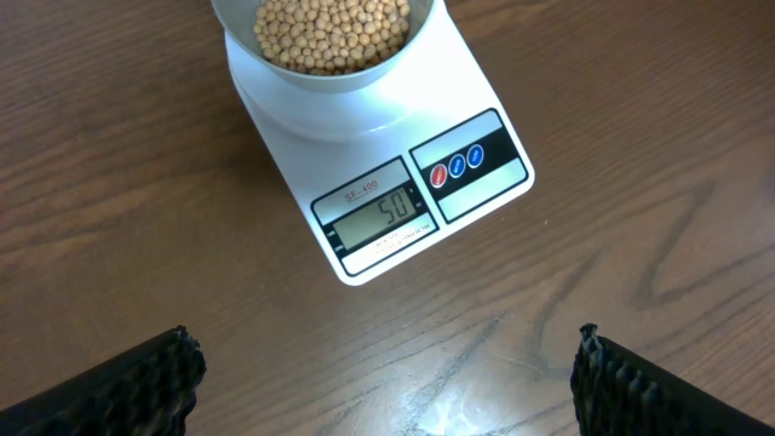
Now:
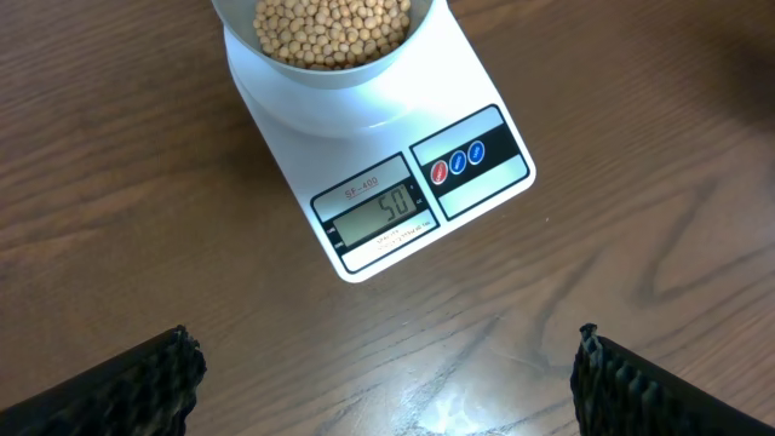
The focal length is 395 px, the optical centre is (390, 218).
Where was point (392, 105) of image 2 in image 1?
[392, 109]
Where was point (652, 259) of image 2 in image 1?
[650, 262]
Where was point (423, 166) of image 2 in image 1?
[422, 170]
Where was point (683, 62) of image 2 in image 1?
[681, 65]
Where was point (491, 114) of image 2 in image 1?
[489, 118]
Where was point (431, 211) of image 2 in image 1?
[431, 214]
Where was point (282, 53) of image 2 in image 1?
[283, 58]
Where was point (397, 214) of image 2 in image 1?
[397, 218]
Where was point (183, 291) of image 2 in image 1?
[184, 293]
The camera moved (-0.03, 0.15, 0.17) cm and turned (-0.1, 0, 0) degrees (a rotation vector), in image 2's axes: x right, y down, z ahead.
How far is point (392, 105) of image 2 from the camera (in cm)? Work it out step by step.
Match in image 1: (392, 109)
Lens distortion: small
Without the rotation = (392, 109) rotated by (0.1, 0, 0) degrees = (392, 108)
Disparity in y = 108 - 105 = 3 px, too small to triangulate
Estimated depth ≈ 24.2 cm
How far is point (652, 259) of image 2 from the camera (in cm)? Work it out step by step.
Match in image 1: (650, 262)
Lens distortion: small
Without the rotation = (650, 262) rotated by (0.1, 0, 0) degrees = (650, 261)
Disparity in x = 650 - 652 = -2 px, too small to triangulate
Estimated depth ≈ 28.5 cm
